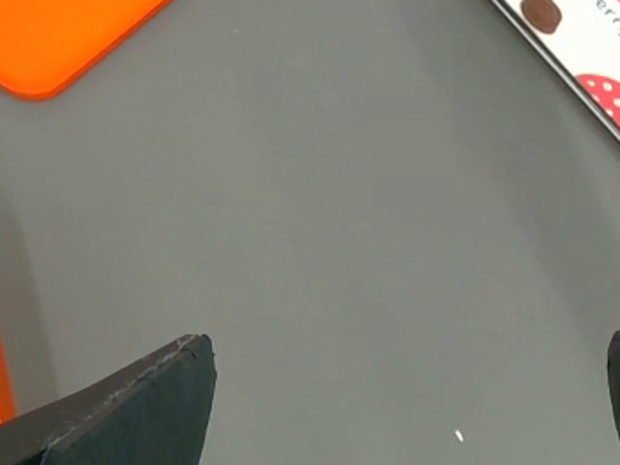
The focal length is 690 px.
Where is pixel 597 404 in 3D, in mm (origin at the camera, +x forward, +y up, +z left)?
(459, -120, -202)

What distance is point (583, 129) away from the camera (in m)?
0.536

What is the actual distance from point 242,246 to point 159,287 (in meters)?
0.056

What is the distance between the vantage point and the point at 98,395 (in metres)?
0.112

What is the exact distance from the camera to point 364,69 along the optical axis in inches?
20.07

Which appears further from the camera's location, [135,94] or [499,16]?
[499,16]

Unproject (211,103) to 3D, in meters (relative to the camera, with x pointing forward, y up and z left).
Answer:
(0.475, 0.085, 0.064)

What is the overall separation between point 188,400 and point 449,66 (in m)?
0.442

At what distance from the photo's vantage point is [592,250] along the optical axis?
49.9 centimetres

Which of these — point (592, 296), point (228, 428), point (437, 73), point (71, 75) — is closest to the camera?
point (228, 428)

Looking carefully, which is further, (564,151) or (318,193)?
(564,151)

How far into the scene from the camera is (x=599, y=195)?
0.518 m

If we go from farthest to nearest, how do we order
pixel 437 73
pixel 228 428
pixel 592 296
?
1. pixel 437 73
2. pixel 592 296
3. pixel 228 428

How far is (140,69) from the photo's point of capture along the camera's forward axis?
1.549ft

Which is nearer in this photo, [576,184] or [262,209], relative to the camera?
[262,209]

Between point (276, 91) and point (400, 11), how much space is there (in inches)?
4.97

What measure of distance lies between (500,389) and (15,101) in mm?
356

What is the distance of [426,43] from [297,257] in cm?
20.5

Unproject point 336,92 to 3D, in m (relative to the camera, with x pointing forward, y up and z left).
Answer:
(0.498, 0.099, -0.020)

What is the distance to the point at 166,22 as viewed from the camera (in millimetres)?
488

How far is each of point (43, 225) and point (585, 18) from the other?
0.457 meters

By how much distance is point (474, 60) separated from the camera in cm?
53.5

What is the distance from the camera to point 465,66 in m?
0.531
